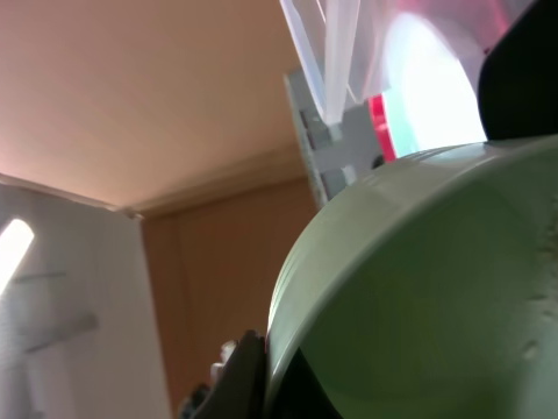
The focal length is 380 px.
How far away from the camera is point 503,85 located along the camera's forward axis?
154 millimetres

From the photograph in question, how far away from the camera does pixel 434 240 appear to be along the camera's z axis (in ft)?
0.41

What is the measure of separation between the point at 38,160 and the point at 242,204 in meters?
0.57

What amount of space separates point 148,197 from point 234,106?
0.56m

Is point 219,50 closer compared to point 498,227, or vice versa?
point 498,227

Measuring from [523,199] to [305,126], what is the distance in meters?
0.43

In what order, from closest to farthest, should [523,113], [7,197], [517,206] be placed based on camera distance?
[517,206] → [523,113] → [7,197]

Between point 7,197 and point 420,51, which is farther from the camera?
point 7,197

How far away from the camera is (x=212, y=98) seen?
0.74 m

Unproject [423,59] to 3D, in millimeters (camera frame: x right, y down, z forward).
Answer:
(105, -109, 276)

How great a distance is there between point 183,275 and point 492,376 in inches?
42.86

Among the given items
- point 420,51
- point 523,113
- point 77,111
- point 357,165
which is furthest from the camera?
point 77,111

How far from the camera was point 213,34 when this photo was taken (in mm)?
575

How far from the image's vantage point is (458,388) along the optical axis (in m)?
0.14

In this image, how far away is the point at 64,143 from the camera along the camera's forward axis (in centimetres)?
80.2

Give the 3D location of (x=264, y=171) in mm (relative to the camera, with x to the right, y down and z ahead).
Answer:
(-44, -113, 1128)

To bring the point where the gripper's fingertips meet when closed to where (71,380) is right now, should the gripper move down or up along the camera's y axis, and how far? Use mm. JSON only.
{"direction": "down", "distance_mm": 869}

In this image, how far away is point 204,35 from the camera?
0.57 m

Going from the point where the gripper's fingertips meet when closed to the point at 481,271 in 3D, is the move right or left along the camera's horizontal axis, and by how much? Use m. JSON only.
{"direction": "right", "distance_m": 0.073}

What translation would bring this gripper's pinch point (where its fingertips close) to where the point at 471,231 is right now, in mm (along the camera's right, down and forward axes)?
(65, -28, 28)

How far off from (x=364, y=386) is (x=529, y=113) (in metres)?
0.13

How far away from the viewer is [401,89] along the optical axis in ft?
1.09

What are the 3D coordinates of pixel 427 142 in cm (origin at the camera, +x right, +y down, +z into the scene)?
(12.6, -5.7, 32.5)

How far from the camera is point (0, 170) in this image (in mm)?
869

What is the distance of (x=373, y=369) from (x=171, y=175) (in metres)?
1.00

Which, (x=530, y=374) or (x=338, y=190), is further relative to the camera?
(x=338, y=190)

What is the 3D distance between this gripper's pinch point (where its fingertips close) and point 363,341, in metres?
0.05
